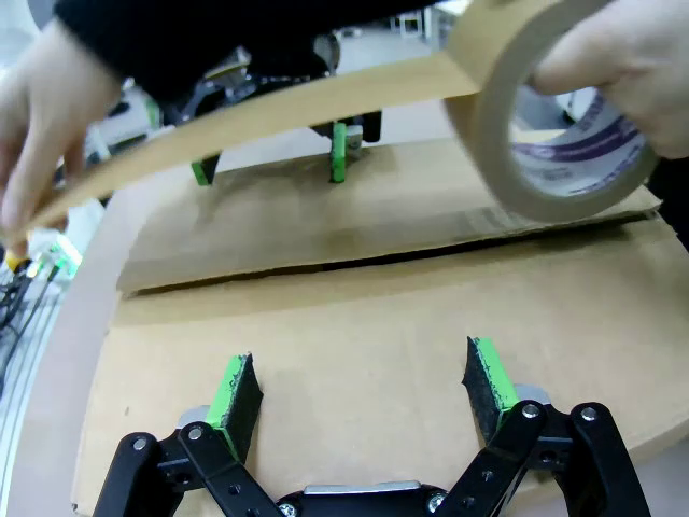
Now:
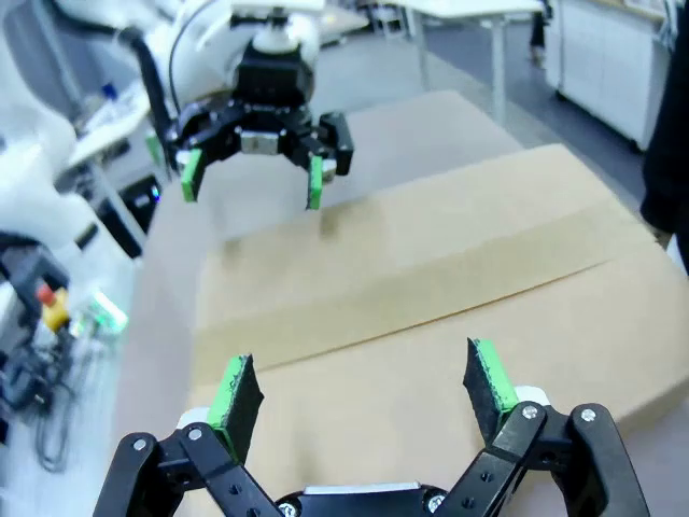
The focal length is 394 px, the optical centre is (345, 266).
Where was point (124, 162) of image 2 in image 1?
[121, 121]
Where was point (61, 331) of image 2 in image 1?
[20, 272]
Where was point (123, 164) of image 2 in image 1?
[120, 123]
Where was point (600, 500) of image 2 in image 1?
on the gripper
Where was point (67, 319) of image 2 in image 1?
[27, 260]
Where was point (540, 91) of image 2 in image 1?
[549, 110]
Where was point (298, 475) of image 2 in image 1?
hidden
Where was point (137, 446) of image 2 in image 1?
on the gripper
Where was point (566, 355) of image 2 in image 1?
[578, 347]
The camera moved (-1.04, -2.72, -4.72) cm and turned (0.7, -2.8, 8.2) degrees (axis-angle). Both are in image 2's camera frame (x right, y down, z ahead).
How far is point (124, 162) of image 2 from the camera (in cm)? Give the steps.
Same point in image 1: (121, 121)
Lens distortion: too large to triangulate
Estimated depth ≈ 285.4 cm
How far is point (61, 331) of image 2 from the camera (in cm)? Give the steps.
Same point in image 1: (20, 272)
Lens distortion: too large to triangulate
Estimated depth ≈ 67.5 cm
